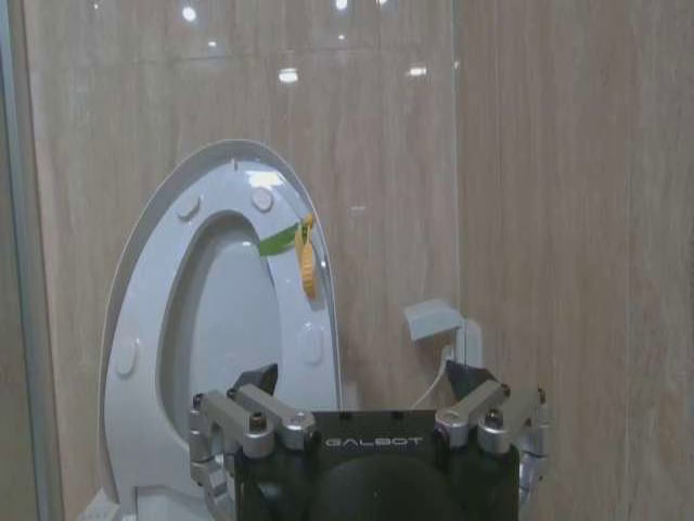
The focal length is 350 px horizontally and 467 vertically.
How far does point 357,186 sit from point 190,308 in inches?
18.14

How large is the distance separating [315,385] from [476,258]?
0.467m

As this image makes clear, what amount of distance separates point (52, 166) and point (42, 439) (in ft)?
1.736

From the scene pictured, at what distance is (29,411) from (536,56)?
1267mm

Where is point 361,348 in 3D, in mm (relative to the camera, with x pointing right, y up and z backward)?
(26, -160, -888)

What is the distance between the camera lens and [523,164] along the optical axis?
60.0cm

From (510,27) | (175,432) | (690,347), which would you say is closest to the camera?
(690,347)

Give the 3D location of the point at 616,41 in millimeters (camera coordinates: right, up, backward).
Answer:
(292, 184, -379)

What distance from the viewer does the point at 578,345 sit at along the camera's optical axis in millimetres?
477

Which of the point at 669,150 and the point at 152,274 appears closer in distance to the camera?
the point at 669,150

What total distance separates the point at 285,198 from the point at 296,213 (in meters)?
0.032

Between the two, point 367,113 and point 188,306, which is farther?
point 367,113

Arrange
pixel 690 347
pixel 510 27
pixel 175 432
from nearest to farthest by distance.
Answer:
1. pixel 690 347
2. pixel 175 432
3. pixel 510 27

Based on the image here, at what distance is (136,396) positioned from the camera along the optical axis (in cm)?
53.8

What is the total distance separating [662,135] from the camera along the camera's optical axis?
0.329 meters

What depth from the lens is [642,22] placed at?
0.345m

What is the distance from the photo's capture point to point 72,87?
2.864 feet

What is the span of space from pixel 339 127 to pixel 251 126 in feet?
0.748

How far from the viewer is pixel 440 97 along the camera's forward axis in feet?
2.908

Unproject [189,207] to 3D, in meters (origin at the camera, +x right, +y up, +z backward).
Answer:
(-0.287, 0.075, -0.612)

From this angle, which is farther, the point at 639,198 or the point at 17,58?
the point at 17,58

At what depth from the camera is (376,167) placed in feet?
2.917

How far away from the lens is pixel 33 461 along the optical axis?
2.845 feet
